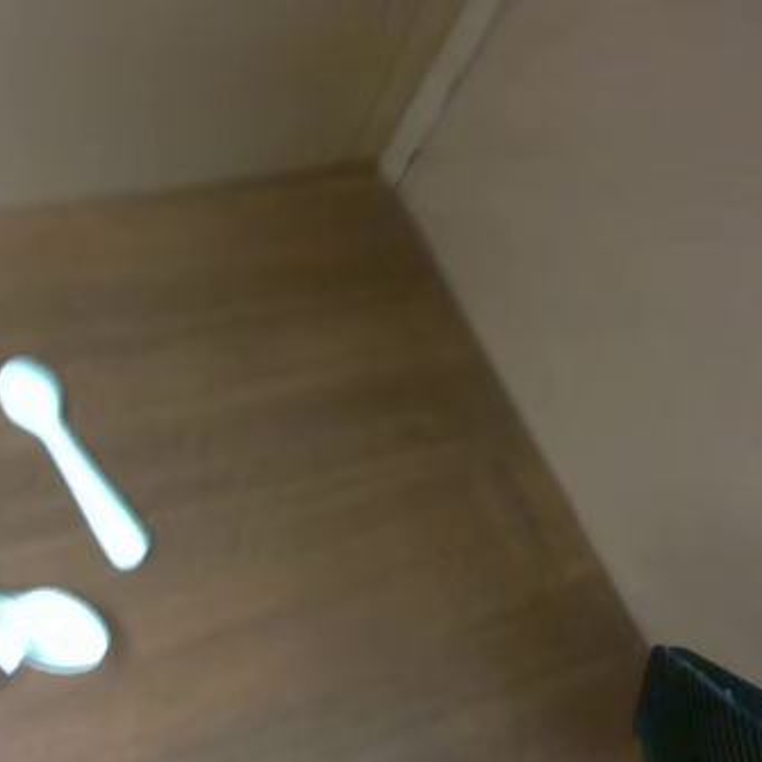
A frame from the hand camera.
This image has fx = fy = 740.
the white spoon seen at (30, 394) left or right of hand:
left
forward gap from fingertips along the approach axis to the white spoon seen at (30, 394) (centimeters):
36.4
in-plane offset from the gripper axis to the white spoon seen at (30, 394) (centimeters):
left by 16.4, then down by 11.9
